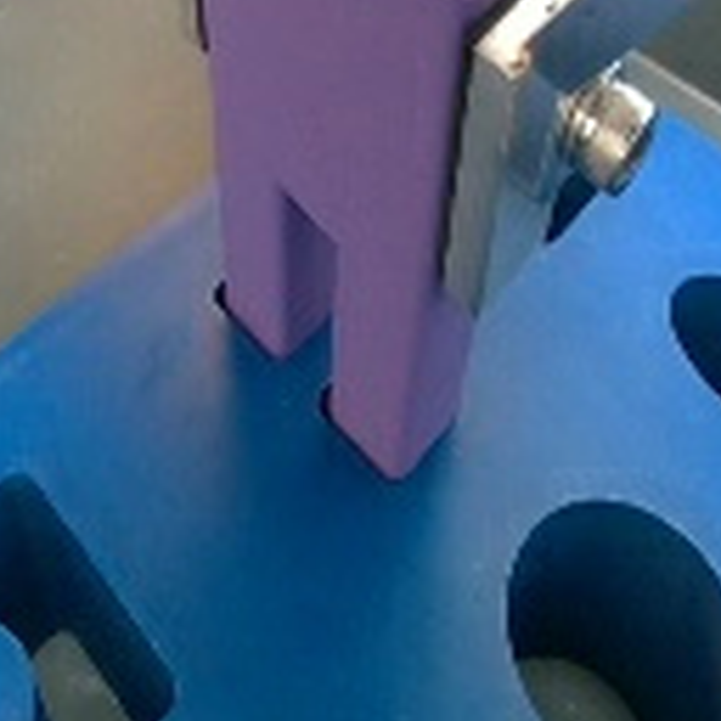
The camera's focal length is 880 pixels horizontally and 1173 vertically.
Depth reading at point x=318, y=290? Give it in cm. 18.4 cm
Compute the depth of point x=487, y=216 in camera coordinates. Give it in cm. 11.8 cm
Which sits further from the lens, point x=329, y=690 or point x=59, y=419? Point x=59, y=419
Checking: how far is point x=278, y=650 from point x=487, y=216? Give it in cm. 7.1 cm
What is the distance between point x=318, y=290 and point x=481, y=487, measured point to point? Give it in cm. 4.5 cm
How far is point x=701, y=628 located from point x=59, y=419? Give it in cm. 13.1 cm
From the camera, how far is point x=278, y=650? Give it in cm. 15.5 cm
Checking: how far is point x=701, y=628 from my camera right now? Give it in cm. 17.7 cm
